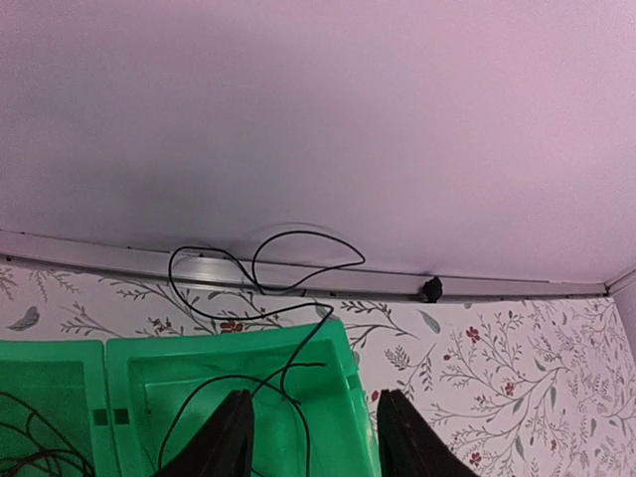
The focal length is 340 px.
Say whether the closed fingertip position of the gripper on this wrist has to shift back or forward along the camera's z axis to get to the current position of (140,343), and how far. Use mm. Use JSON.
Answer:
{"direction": "forward", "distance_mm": 39}

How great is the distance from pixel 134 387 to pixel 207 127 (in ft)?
0.44

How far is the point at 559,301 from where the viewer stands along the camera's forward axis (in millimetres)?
406

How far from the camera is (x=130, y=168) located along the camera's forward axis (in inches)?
7.10

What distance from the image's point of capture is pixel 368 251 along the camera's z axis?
0.30m

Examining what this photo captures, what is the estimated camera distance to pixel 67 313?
0.613 ft

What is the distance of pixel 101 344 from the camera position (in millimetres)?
125

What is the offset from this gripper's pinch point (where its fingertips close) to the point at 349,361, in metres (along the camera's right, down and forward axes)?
(0.018, 0.014, 0.073)

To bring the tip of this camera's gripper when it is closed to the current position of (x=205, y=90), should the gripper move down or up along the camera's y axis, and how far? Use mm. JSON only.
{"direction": "up", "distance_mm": 120}

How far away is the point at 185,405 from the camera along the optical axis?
0.605 ft

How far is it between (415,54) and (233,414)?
0.524ft

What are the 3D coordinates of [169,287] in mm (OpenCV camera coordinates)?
(-106, 39, 229)

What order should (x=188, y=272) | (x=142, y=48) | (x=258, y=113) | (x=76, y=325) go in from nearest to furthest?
(x=142, y=48) < (x=258, y=113) < (x=76, y=325) < (x=188, y=272)

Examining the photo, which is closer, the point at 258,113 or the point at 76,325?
the point at 258,113

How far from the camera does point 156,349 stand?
0.14 meters

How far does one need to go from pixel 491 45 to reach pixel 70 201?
275 mm

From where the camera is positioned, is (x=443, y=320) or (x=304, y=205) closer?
(x=304, y=205)

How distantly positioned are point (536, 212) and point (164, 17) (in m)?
0.32

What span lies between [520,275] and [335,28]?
0.42 metres

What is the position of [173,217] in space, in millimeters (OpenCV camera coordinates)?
(-100, -12, 225)

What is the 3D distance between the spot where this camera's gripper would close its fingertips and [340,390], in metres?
0.07

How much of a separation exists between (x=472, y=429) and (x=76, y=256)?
37.0cm

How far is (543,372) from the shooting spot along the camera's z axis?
320 millimetres

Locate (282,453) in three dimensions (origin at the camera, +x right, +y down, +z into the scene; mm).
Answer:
(-21, 145, 192)

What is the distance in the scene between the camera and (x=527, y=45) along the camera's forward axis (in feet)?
0.43

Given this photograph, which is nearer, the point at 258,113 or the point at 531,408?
the point at 258,113

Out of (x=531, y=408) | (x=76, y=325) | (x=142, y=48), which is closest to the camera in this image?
(x=142, y=48)
